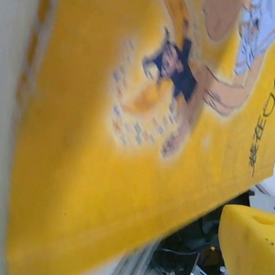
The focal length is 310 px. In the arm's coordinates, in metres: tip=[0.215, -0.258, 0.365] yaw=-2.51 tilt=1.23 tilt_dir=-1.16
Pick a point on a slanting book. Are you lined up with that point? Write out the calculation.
Slanting book: pixel (115, 138)
Spot straight below the gripper: (112, 221)
Error right in the picture ~ -0.016 m
Error up in the picture ~ 0.008 m
Picture right, in the arm's axes = (cos(yaw), sin(yaw)) = (cos(-2.51), sin(-2.51)) = (-0.807, -0.590)
Picture up, in the arm's axes = (-sin(yaw), cos(yaw)) = (0.590, -0.807)
Move = error right * picture right + error up * picture up = -0.016 * (-0.807, -0.590) + 0.008 * (0.590, -0.807) = (0.018, 0.003) m
Goal = tip + move = (0.215, -0.258) + (0.018, 0.003) = (0.233, -0.255) m
Length of the move = sqrt(0.018**2 + 0.003**2) = 0.018 m
Lined up (within 0.02 m)? 0.018 < 0.02, so yes
